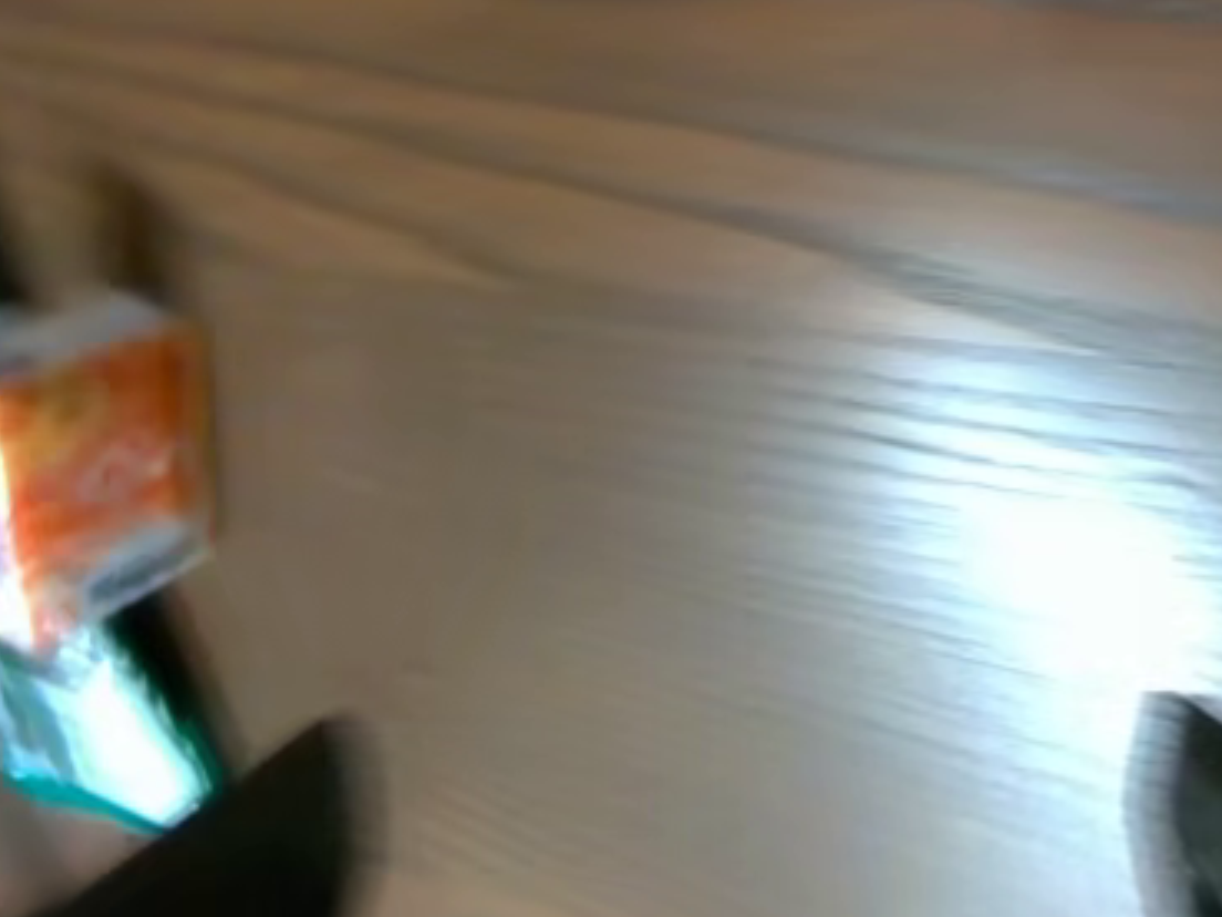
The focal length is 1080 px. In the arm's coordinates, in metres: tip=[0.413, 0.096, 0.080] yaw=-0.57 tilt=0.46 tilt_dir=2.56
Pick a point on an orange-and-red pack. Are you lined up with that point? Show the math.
Orange-and-red pack: pixel (64, 410)
Where the gripper would land: (1000, 414)
Offset right in the picture ~ -0.196 m
Offset up in the picture ~ -0.028 m
Picture right, in the arm's axes = (cos(yaw), sin(yaw)) = (cos(-0.57), sin(-0.57)) = (0.842, -0.540)
Picture up, in the arm's axes = (-sin(yaw), cos(yaw)) = (0.540, 0.842)
Move = offset right * picture right + offset up * picture up = -0.196 * (0.842, -0.540) + (-0.028) * (0.540, 0.842) = (-0.180, 0.082) m
New position = tip + move = (0.413, 0.096) + (-0.180, 0.082) = (0.233, 0.178) m
Length of the move = sqrt((-0.180)**2 + 0.082**2) = 0.198 m
Lined up (within 0.02 m)? 0.198 >= 0.02, so no
